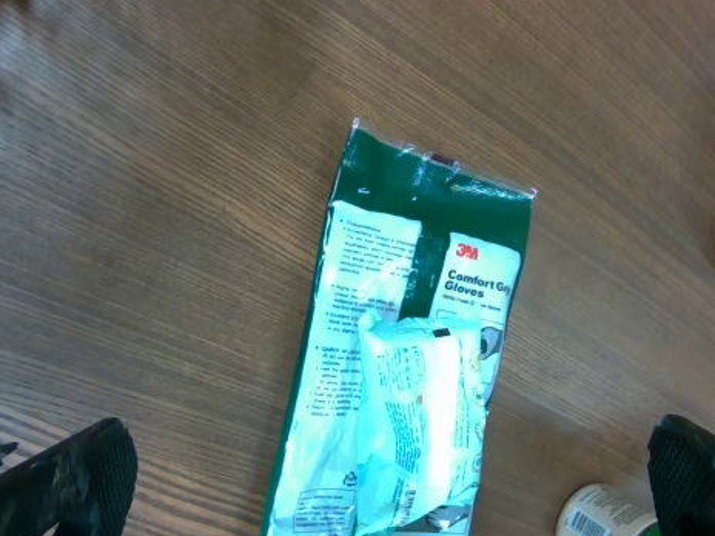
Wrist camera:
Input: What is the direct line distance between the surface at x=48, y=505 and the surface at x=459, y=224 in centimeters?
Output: That's roughly 25.3 centimetres.
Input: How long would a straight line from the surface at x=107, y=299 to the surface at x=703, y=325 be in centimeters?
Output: I'd say 43.0 centimetres.
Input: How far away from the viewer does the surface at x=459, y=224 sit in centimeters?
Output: Close to 29.6 centimetres.
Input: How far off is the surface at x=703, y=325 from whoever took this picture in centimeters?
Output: The surface at x=703, y=325 sits about 38.9 centimetres away.
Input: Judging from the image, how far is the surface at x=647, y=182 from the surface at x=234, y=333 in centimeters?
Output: Roughly 31.6 centimetres.
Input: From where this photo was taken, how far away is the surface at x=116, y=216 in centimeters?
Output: It's 24.8 centimetres away.
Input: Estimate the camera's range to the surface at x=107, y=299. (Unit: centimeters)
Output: Close to 24.8 centimetres.
